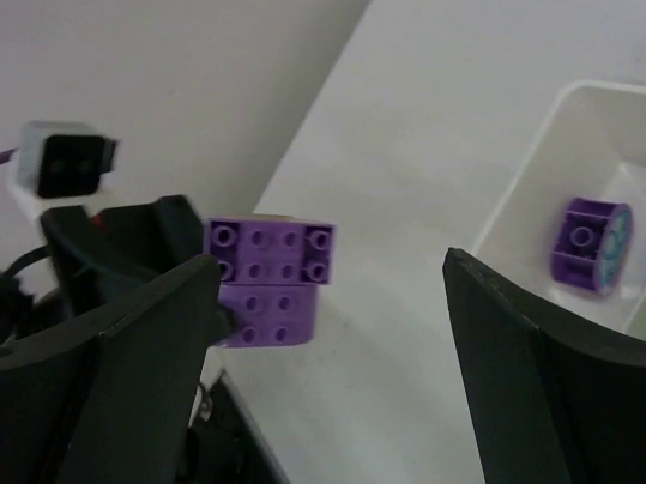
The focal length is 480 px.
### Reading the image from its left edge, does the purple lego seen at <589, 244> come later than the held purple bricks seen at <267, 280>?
Yes.

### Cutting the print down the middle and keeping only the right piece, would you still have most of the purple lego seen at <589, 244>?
Yes.

